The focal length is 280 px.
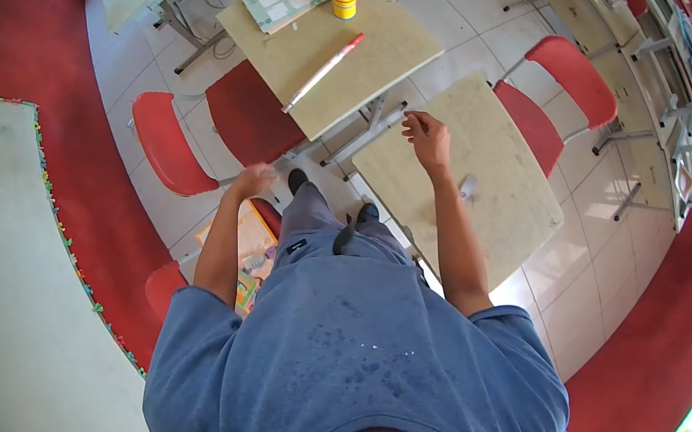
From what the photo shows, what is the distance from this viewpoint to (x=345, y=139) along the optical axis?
144.6 centimetres

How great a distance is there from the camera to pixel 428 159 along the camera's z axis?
47.5 cm

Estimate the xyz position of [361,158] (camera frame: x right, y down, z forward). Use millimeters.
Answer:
(44, -162, 782)

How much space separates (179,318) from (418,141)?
1.537ft

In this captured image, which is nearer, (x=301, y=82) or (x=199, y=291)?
(x=199, y=291)

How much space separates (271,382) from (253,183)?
46.8cm

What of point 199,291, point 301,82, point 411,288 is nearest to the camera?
point 199,291

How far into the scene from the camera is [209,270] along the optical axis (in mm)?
430

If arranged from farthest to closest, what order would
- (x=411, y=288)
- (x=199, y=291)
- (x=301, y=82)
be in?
(x=301, y=82) > (x=411, y=288) > (x=199, y=291)

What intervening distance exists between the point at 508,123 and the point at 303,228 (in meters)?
0.705

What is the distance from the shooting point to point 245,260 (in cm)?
109.8

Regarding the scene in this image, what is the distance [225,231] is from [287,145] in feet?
2.028

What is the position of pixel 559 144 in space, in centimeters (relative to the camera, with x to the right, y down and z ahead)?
(104.6, -34.4, 104.0)

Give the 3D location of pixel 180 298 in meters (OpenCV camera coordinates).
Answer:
(-0.221, 0.112, 0.313)

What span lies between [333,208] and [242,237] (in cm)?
60.1

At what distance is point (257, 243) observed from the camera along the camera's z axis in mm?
1102

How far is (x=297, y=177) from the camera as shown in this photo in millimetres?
1478

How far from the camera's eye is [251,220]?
109.8 centimetres

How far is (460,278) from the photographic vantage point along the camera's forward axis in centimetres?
42.3

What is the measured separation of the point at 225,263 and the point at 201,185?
0.550m

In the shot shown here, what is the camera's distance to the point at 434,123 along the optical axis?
1.550 feet
